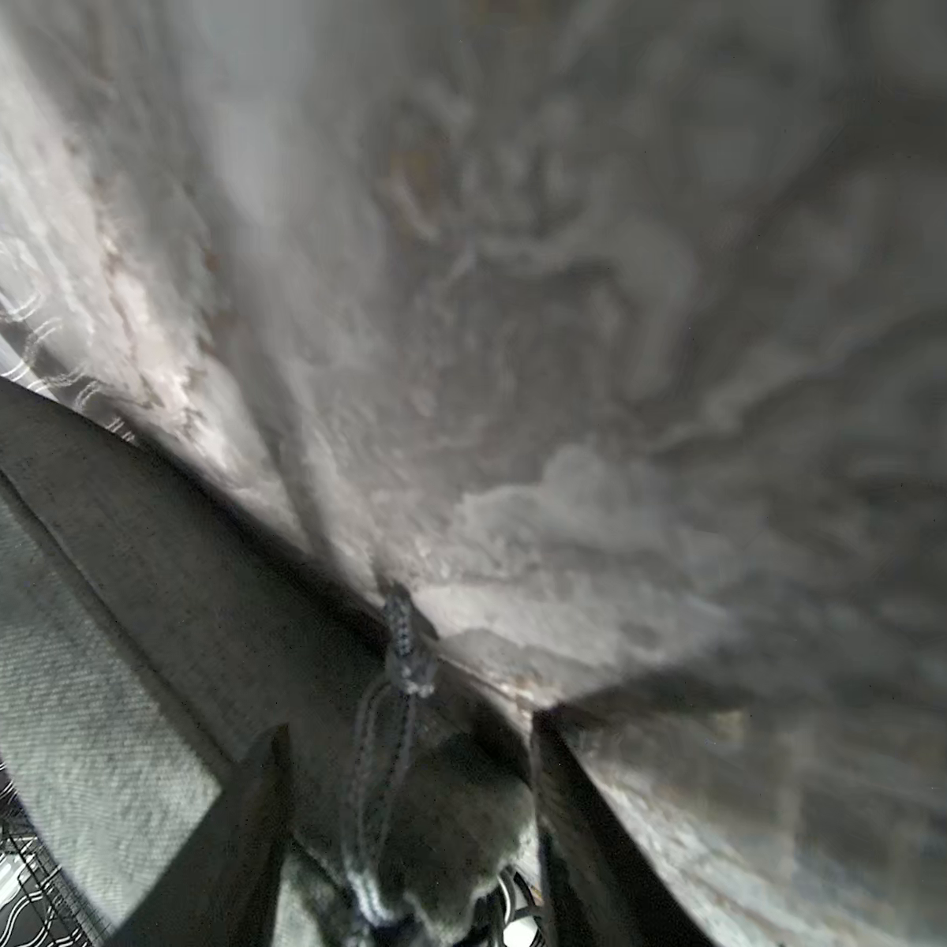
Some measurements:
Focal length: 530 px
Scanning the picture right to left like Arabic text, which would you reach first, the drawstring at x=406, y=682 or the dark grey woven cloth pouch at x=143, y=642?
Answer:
The drawstring.
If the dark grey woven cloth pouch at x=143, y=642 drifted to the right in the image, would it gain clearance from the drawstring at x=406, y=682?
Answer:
No.
